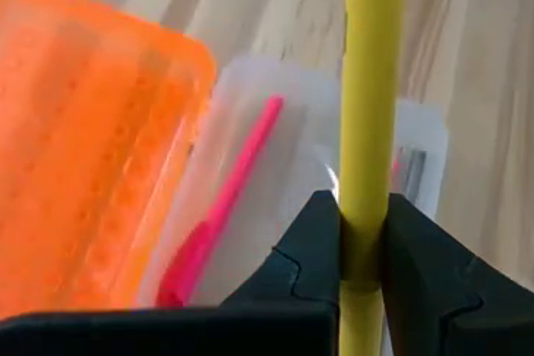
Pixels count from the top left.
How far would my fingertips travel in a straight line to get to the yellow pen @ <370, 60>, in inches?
Estimated at 1.7 in.
